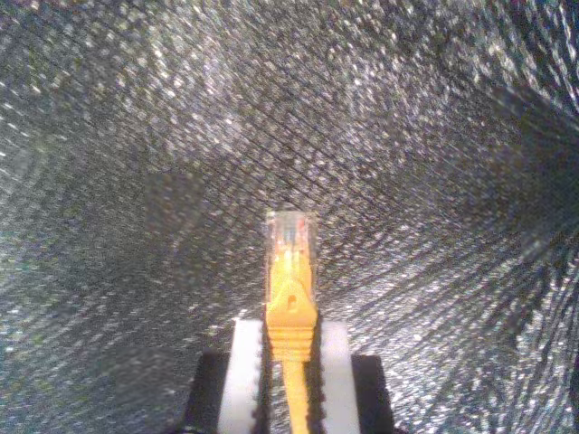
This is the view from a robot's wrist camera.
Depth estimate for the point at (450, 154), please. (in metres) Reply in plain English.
0.329 metres from the camera.
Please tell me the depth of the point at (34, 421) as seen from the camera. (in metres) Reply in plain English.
The camera is 0.356 metres from the point at (34, 421).
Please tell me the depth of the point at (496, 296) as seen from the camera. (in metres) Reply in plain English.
Roughly 0.338 metres.
